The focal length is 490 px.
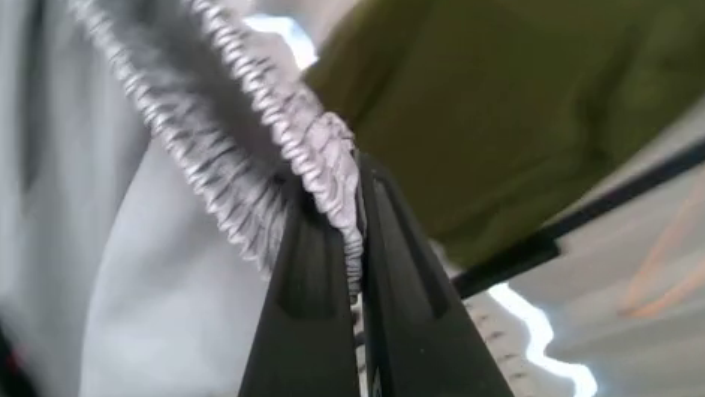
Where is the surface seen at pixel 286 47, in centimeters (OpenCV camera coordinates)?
(-23.1, -52.8, 165.7)

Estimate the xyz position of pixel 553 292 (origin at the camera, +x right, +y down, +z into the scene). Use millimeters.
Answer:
(598, 282, 1532)

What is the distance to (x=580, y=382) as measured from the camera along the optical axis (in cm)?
156.5

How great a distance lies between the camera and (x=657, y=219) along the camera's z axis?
1.23m

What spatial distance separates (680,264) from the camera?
1.25 meters

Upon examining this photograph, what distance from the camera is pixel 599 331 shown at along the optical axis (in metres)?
1.47

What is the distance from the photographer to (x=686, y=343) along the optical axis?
1359mm

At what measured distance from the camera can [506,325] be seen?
152.5 centimetres

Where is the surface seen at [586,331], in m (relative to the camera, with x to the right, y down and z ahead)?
(0.677, 0.388, 1.498)

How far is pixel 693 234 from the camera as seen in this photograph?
3.941ft

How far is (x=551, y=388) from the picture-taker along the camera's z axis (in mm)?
1501

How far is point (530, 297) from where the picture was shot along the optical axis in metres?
1.58
